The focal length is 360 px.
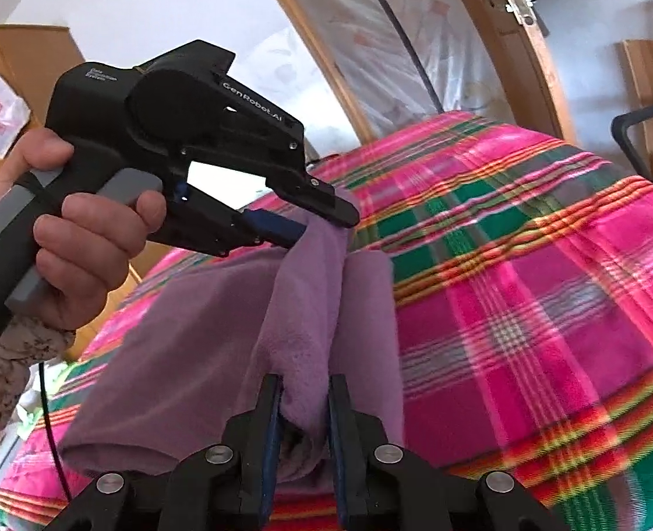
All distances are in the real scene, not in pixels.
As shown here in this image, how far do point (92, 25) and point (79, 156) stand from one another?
6.352 ft

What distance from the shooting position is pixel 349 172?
59.8 centimetres

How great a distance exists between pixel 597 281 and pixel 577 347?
1.85 inches

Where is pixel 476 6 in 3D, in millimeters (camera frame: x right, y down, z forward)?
(741, -1271, 1296)

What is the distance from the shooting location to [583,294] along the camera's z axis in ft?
0.486

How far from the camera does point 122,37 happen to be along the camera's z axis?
1288 mm

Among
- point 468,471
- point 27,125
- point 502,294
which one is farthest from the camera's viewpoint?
point 27,125

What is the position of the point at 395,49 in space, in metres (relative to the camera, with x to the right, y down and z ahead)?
(0.364, -1.107, 1.579)

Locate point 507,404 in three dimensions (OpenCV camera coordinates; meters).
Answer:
(0.076, 0.056, 0.127)

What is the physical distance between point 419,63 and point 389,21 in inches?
10.54

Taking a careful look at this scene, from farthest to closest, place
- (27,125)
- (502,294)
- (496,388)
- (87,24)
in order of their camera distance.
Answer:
(87,24) > (27,125) > (502,294) > (496,388)

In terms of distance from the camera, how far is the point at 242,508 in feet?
0.198

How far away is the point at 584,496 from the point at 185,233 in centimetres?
25.1

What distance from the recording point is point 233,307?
0.221 m

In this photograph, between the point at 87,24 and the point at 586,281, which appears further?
the point at 87,24

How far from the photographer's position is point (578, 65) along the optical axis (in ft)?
3.372

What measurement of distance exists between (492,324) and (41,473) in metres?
0.449

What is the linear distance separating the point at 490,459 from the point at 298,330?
0.089 meters

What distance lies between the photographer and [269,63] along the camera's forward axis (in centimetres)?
139.1

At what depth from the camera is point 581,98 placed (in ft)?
3.736

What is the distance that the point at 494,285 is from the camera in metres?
0.191

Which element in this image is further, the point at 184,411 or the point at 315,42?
the point at 315,42

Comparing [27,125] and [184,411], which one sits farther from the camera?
[27,125]
